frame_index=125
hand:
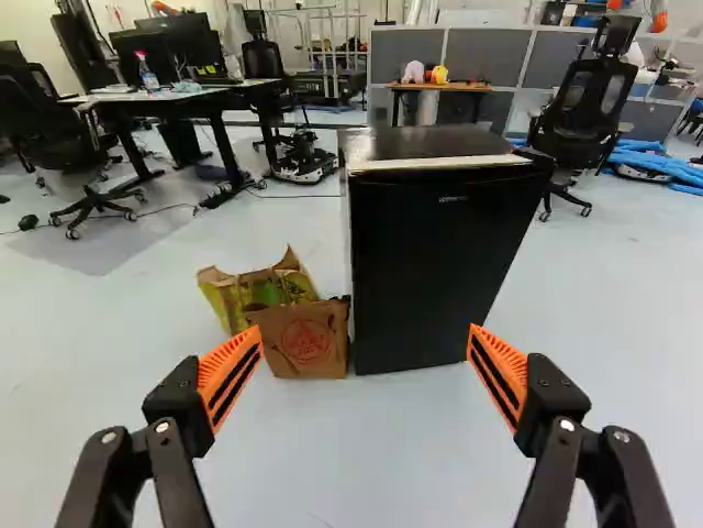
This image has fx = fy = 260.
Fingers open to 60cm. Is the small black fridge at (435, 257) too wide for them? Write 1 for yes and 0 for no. 0
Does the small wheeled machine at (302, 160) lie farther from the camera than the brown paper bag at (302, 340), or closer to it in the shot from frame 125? Farther
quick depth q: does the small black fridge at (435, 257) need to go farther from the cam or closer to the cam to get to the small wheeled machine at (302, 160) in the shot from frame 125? Farther
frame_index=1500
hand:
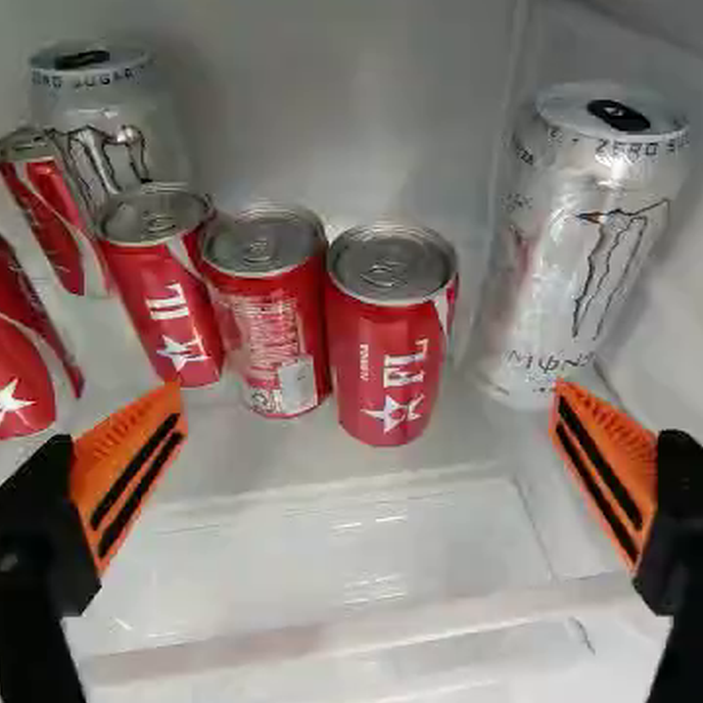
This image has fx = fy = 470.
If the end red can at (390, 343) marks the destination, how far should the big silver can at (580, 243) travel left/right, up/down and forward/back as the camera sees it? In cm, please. Left: 7.4cm / down: 4.0cm / forward: 1.0cm
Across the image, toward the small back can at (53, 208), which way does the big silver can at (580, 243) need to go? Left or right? Left
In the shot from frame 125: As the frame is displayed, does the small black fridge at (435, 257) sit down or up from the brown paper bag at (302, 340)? Up
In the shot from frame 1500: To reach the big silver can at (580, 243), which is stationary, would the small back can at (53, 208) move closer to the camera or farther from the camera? Closer
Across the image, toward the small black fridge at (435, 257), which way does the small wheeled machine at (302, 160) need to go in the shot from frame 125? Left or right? Right
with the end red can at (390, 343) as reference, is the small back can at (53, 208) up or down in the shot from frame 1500 Up
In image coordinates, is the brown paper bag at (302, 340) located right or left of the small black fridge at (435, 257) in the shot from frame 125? Left
